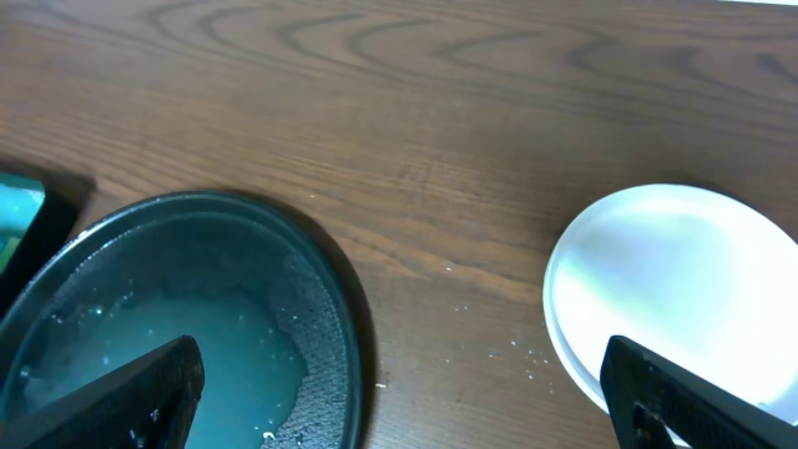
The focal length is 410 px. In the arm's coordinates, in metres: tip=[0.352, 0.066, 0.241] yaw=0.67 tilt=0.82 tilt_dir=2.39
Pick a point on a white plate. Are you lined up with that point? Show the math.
White plate: at (671, 270)
Going straight down, the gripper lands at: (444, 380)
Offset right in the picture: about 0.183 m
Offset up in the picture: about 0.082 m
Picture right, in the arm's axes = (cos(yaw), sin(yaw)) = (cos(0.67), sin(0.67)) = (0.784, 0.621)
Picture up, in the arm's axes = (-sin(yaw), cos(yaw)) = (-0.621, 0.784)
Move = offset right * picture right + offset up * picture up = 0.183 * (0.784, 0.621) + 0.082 * (-0.621, 0.784) = (0.093, 0.178) m
Goal = tip + move = (0.352, 0.066) + (0.093, 0.178) = (0.445, 0.244) m
Distance to move = sqrt(0.093^2 + 0.178^2) = 0.201 m
Lined up (within 0.02 m)? 0.201 >= 0.02, so no
